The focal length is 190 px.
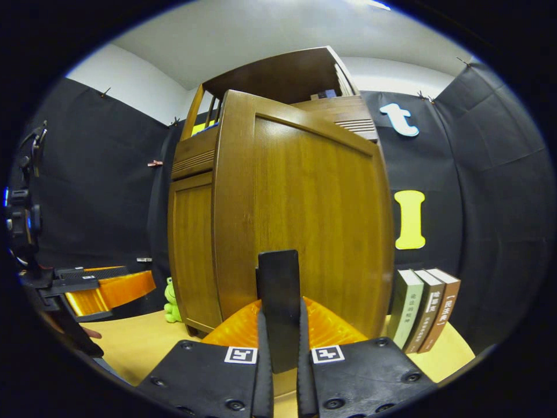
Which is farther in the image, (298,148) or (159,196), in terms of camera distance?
(159,196)

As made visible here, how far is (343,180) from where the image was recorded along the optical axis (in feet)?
0.768

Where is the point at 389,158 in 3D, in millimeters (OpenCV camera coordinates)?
(577, -306, 814)

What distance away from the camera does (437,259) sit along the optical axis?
2.173 feet

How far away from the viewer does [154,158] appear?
1020mm

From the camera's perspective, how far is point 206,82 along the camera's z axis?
59.9cm

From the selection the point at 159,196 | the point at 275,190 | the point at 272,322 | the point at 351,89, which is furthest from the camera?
the point at 159,196

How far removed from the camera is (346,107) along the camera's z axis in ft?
1.055

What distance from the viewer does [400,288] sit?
1.320 feet

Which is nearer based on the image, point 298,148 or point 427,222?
point 298,148

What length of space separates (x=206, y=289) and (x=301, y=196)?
370 mm

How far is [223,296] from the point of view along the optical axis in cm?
13.6

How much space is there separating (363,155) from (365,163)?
0.015 meters

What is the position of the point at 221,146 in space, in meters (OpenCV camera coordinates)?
(-0.050, -0.062, 0.149)

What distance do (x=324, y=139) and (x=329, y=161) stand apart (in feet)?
0.116

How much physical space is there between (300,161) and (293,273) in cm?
13.6

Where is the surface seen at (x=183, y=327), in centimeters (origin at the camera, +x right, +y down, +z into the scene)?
(-35.4, 48.9, 48.3)

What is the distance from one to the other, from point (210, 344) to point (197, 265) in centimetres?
39.3

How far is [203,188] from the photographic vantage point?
429 mm

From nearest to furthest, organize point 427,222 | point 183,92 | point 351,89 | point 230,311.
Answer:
1. point 230,311
2. point 351,89
3. point 427,222
4. point 183,92

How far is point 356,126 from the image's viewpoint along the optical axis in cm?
30.7

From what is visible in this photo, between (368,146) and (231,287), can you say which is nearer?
(231,287)

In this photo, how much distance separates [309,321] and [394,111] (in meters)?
1.241
